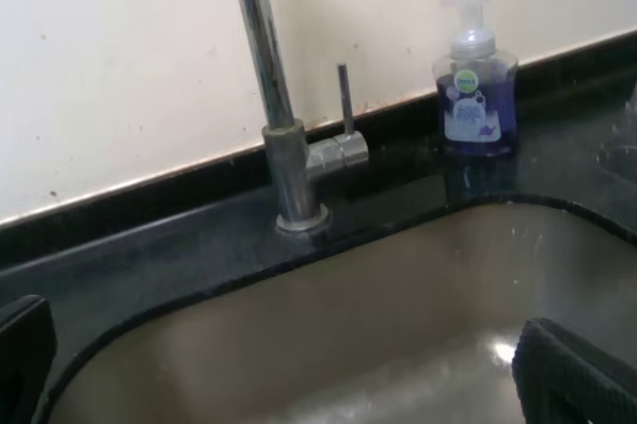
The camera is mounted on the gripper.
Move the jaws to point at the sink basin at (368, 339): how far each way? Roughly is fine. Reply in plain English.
Move the gripper 7 cm to the right and 26 cm down.
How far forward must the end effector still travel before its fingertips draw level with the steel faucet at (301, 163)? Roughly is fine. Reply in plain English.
Close to 32 cm.
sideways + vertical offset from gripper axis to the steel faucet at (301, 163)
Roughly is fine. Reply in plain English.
The sideways and vertical offset from the gripper's axis to the steel faucet at (301, 163) is 1 cm to the right and 13 cm down.
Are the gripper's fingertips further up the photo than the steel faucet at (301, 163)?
No.
